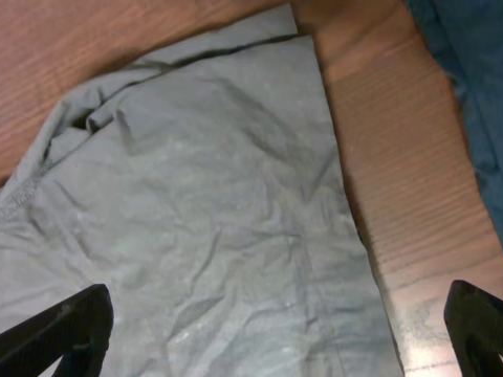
### What is the projected distance from the fingertips to the grey cloth @ (170, 199) along the approach direction (cm)?
17.9

### Is the target, the grey cloth @ (170, 199), left or right of where the fingers are?
left

